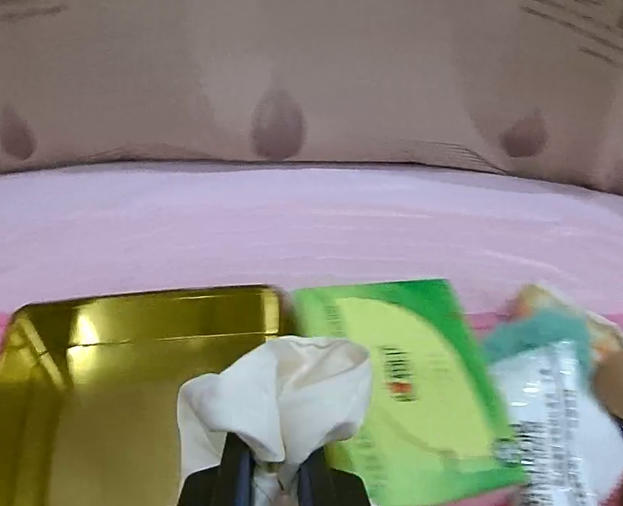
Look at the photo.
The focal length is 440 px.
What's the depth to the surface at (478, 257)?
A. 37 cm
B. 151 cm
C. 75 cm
A.
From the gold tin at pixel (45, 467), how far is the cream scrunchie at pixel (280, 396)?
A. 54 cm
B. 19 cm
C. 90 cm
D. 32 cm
B.
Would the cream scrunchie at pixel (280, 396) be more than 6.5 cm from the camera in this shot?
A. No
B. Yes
B.
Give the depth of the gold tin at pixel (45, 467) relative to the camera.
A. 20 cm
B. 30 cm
A.
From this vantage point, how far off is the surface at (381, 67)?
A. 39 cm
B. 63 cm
A.
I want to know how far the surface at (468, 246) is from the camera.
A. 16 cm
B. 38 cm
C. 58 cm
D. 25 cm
B.
